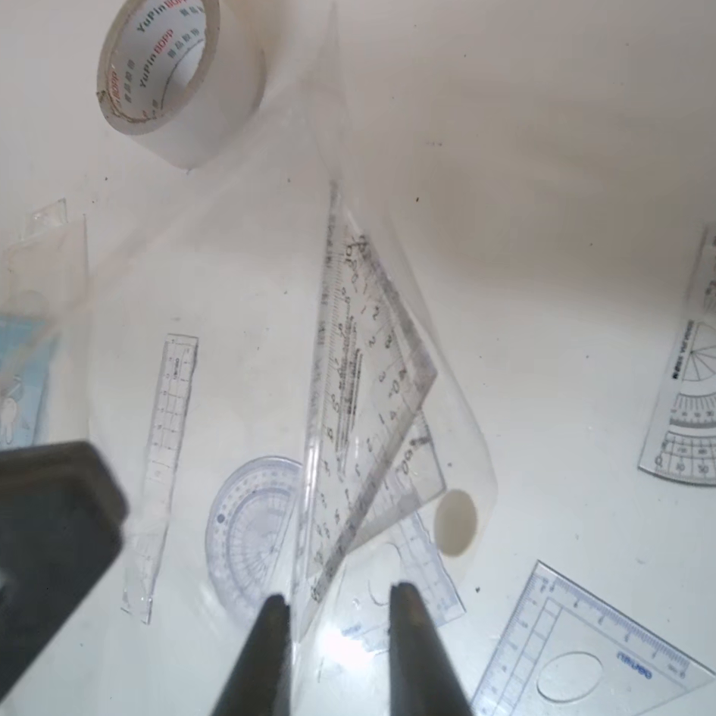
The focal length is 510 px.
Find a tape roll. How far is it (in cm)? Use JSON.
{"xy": [187, 104], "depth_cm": 28.4}
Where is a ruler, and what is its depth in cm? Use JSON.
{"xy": [176, 364], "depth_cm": 32.0}
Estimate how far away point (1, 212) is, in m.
0.424
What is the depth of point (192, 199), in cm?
33.3
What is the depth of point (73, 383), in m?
0.358
